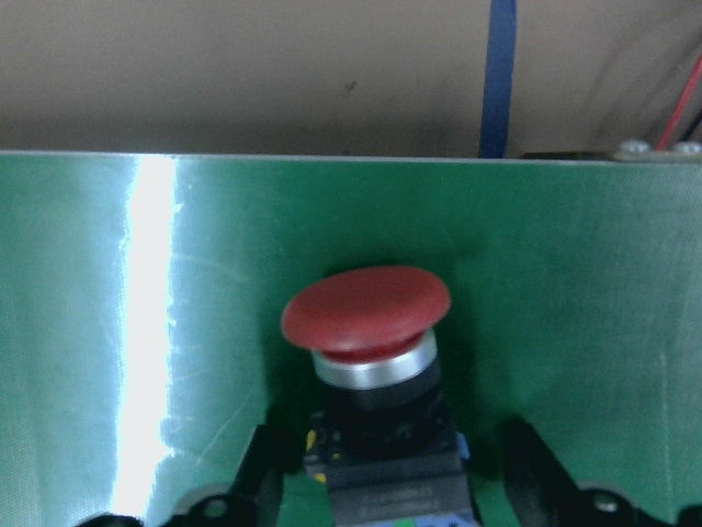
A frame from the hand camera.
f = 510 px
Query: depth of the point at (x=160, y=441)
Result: about 152 mm
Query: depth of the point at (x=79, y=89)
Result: about 198 mm
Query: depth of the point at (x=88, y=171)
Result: about 136 mm
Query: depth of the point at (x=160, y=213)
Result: about 137 mm
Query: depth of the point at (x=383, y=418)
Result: about 124 mm
